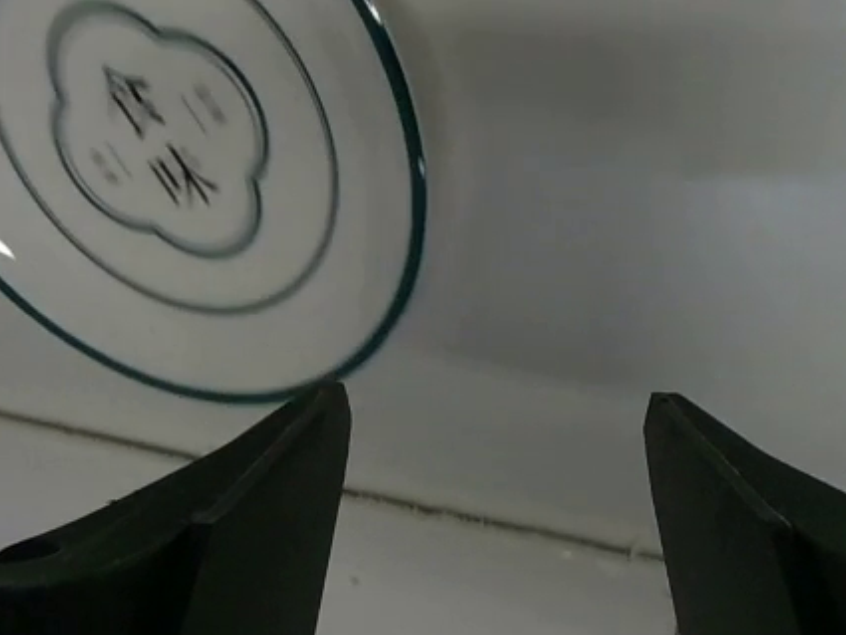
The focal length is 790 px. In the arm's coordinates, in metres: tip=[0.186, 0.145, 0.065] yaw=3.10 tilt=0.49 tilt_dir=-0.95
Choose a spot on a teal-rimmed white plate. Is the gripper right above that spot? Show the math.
Teal-rimmed white plate: at (130, 74)
Going straight down, the gripper lands at: (578, 249)
Error right in the picture ≈ -0.132 m
Error up in the picture ≈ 0.041 m
Picture right, in the arm's axes = (cos(yaw), sin(yaw)) = (cos(3.10), sin(3.10)) = (-0.999, 0.042)
Picture up, in the arm's axes = (-sin(yaw), cos(yaw)) = (-0.042, -0.999)
Move = error right * picture right + error up * picture up = -0.132 * (-0.999, 0.042) + 0.041 * (-0.042, -0.999) = (0.130, -0.047) m
Target = tip + move = (0.186, 0.145) + (0.130, -0.047) = (0.316, 0.098) m
Length of the move = sqrt(0.130^2 + (-0.047)^2) = 0.138 m
Lined up (within 0.02 m)? 0.138 >= 0.02, so no
